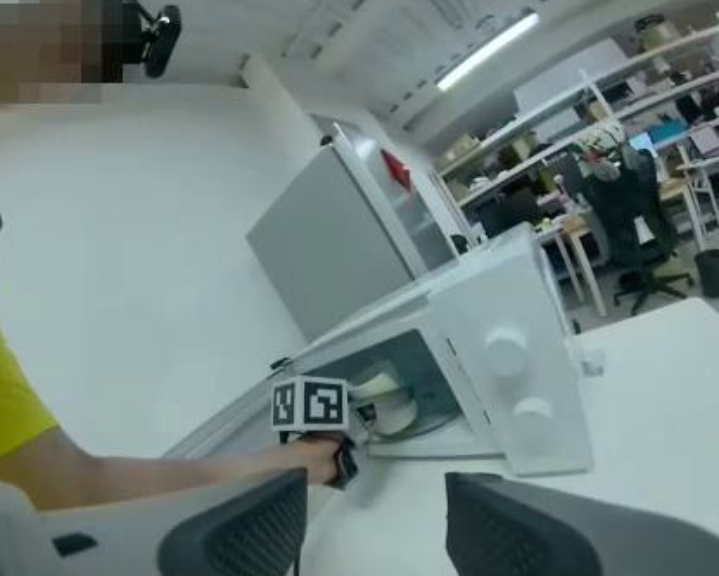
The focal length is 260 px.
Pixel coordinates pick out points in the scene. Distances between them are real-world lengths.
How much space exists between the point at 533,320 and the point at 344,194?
677 mm

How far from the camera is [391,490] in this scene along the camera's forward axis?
310 mm

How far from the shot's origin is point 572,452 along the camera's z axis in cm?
17.3

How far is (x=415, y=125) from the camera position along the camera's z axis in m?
3.459

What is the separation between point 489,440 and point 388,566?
193 millimetres

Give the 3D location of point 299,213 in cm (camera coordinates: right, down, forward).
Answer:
(-19.1, -24.3, 85.4)

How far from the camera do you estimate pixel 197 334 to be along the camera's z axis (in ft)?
2.754

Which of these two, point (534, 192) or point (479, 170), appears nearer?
point (534, 192)

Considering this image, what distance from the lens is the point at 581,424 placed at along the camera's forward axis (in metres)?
0.166

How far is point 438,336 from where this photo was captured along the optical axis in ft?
0.861

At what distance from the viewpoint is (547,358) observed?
175 millimetres

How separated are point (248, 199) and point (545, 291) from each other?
4.386 feet

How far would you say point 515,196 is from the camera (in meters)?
2.389

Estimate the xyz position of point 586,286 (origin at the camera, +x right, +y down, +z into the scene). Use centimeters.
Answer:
(227.5, -12.5, 215.7)

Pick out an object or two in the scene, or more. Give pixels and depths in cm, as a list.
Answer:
- cup [389, 402]: 33.1 cm

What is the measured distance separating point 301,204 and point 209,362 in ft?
1.997

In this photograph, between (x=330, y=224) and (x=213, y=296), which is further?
(x=213, y=296)

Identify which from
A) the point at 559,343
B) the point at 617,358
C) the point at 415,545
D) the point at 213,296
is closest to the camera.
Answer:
the point at 559,343
